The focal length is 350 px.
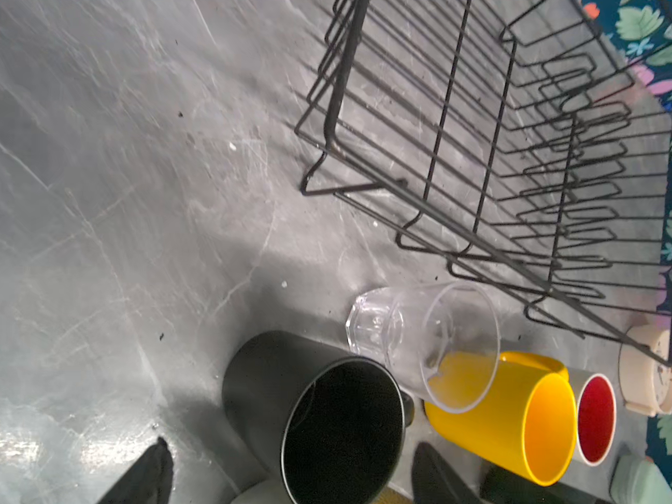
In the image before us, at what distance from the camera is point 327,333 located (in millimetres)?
292

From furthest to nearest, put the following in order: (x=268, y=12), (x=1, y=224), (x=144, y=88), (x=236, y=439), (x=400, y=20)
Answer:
(x=400, y=20) → (x=268, y=12) → (x=236, y=439) → (x=144, y=88) → (x=1, y=224)

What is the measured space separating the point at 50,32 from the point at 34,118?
50mm

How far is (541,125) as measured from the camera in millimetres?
462

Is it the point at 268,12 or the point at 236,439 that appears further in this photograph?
the point at 268,12

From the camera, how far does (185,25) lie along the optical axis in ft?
0.771

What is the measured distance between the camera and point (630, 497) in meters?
0.556

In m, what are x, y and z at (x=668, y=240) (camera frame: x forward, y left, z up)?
(0.776, -0.647, 0.019)

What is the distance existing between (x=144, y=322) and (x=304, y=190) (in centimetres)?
15.0

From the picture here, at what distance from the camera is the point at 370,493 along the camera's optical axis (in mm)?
197

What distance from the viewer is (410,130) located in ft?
1.162

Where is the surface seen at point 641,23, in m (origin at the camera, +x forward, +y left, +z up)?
(0.638, -0.481, 0.340)

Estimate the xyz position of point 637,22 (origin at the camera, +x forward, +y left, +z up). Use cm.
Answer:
(63.5, -47.3, 34.1)

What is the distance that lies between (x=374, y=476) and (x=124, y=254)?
0.199 m

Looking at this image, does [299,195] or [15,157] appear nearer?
[15,157]

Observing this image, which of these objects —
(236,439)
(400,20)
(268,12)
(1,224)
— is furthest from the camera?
(400,20)

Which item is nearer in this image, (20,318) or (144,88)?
(20,318)

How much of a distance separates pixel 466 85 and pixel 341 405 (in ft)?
1.128

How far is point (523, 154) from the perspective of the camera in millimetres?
466

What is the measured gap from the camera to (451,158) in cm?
38.8

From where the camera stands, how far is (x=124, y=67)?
0.694ft

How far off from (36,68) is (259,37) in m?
0.150

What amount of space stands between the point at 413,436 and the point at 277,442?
8.70 inches
